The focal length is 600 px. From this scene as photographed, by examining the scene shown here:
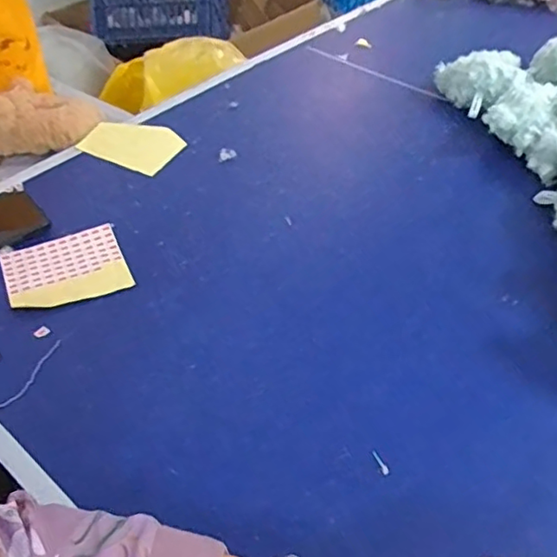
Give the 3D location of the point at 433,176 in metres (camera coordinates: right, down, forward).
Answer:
(0.188, -0.125, 0.764)

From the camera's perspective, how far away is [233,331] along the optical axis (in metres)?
0.559

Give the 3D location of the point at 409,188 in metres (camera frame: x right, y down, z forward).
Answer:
(0.155, -0.108, 0.743)

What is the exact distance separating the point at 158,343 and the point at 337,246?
0.228 metres

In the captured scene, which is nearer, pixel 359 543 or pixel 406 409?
pixel 359 543

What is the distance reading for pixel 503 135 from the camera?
78.2 cm

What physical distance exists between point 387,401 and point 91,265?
0.315 meters

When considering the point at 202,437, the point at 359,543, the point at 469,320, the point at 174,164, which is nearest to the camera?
the point at 359,543

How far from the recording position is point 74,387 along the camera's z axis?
50.0 cm

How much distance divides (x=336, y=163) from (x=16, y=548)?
0.582 m

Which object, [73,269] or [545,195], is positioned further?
[545,195]

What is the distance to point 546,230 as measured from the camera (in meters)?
0.692

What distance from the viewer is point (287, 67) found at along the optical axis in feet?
3.089

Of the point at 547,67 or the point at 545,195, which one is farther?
the point at 547,67

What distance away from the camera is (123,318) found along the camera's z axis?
55.5 cm

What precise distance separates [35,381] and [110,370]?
0.064 meters

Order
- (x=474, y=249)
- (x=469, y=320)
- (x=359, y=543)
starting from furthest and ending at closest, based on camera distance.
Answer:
(x=474, y=249), (x=469, y=320), (x=359, y=543)

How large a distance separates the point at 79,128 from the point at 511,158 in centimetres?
54.1

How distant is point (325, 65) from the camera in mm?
972

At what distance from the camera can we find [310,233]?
0.664 metres

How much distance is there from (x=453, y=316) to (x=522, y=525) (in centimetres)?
20.7

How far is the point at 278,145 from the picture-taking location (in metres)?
0.792

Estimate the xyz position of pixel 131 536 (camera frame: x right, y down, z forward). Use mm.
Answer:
(-88, 155, 351)
